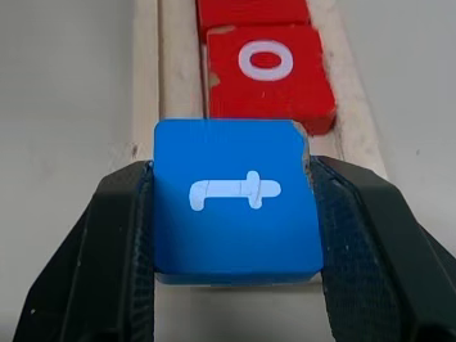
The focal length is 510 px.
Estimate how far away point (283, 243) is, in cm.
8.6
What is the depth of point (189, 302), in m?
0.106
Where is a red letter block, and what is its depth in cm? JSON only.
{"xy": [265, 71], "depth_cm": 12.8}
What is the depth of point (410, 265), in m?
0.064
